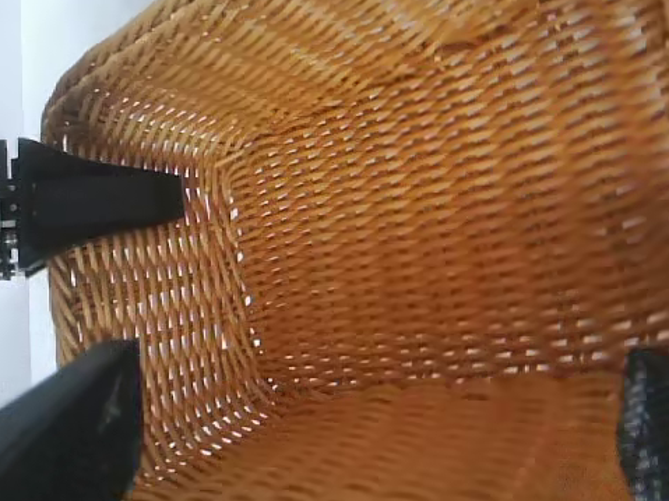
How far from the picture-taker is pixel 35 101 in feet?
2.335

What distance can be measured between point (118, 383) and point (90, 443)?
10 millimetres

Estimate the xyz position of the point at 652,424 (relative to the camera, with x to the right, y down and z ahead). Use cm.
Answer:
(4.8, 2.6, 10.8)

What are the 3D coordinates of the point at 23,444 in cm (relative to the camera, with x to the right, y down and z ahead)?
(-3.6, 2.2, 8.8)

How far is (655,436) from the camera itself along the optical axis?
0.108 m

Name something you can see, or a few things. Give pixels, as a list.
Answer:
- empty basket (462, 208)

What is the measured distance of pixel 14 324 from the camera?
0.790 metres

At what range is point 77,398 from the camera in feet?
0.330

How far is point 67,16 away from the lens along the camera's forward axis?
2.124ft

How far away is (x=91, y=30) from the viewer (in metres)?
0.614

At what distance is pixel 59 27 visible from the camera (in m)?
0.662

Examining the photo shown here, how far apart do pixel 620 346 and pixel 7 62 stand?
678mm

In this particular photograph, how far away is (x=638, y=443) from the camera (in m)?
0.114
